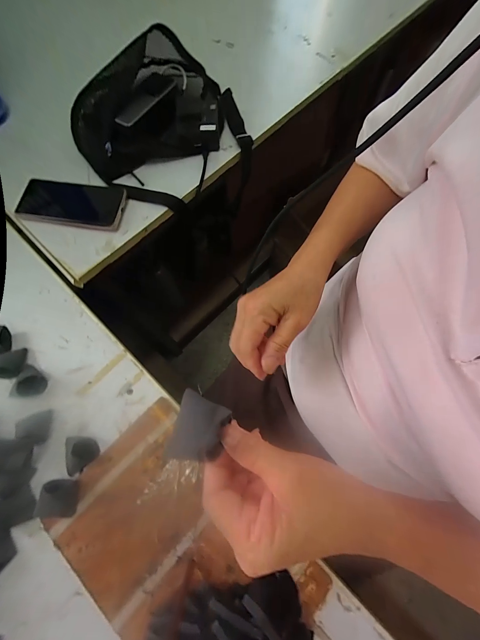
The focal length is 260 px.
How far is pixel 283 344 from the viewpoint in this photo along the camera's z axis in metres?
0.236

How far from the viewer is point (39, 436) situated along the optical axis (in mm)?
315

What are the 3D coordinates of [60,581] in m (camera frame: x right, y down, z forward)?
(-0.187, 0.273, 0.270)

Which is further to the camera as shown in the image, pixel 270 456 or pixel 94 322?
pixel 94 322

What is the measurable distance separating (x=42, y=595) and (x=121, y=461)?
5.61 inches

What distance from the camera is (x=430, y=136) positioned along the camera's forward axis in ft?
0.602

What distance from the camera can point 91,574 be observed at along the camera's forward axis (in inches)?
10.57

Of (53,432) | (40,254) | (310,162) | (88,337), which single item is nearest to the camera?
(53,432)

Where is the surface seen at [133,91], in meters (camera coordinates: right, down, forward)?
(-0.195, -0.420, 0.490)

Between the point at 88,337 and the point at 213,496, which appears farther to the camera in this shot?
the point at 88,337

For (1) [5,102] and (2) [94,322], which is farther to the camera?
(1) [5,102]

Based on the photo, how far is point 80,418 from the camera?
0.325 metres

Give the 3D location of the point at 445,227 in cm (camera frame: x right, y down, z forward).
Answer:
(12.4, -5.6, 15.6)

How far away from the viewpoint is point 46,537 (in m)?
0.281

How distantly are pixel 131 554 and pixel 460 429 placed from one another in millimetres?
332

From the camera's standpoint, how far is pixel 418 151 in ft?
0.658

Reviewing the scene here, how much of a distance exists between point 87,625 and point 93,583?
0.040m

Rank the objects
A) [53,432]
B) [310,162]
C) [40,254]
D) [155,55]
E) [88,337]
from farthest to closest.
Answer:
[310,162] → [155,55] → [40,254] → [88,337] → [53,432]

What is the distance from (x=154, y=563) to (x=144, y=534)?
0.094ft

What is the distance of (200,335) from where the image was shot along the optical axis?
1.133m

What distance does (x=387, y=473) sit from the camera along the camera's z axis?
25.8 cm

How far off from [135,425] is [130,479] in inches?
2.24

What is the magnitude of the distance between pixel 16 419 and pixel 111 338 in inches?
5.69
